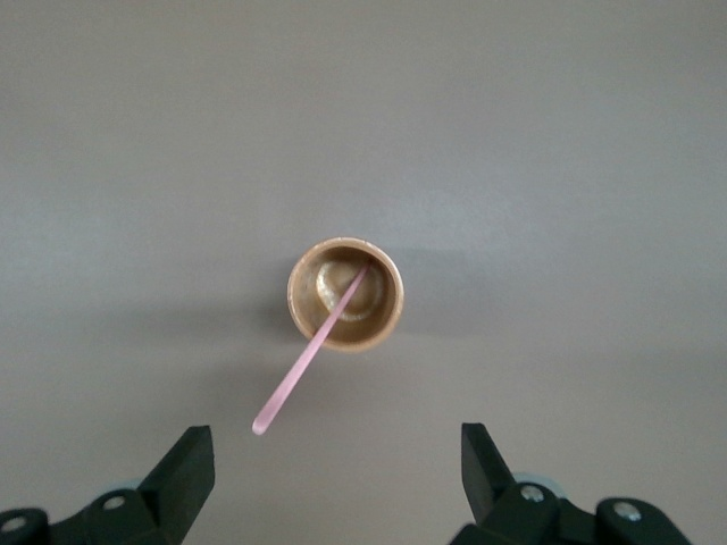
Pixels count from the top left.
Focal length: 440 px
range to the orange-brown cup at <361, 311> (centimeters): 40.8
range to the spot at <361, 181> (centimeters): 42.5
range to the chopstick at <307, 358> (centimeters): 26.7
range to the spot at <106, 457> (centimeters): 43.2
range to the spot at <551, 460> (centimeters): 42.6
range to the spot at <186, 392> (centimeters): 43.0
